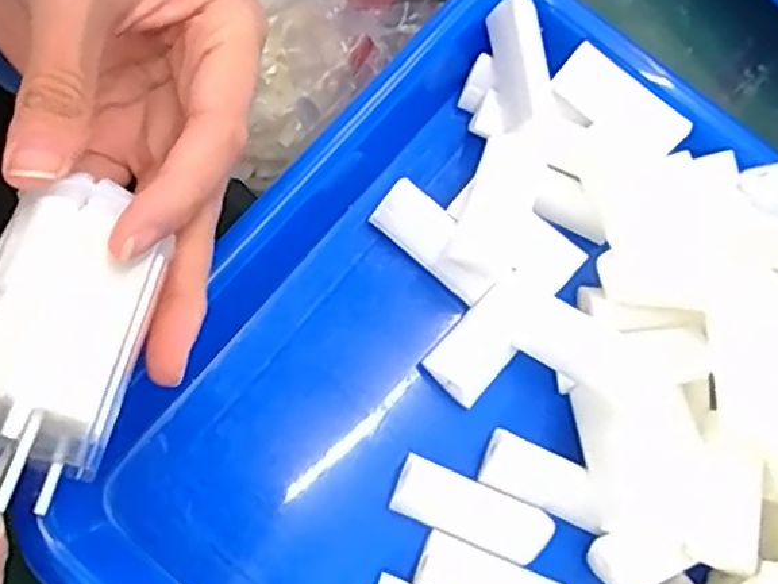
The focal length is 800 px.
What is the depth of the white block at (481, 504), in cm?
24.2
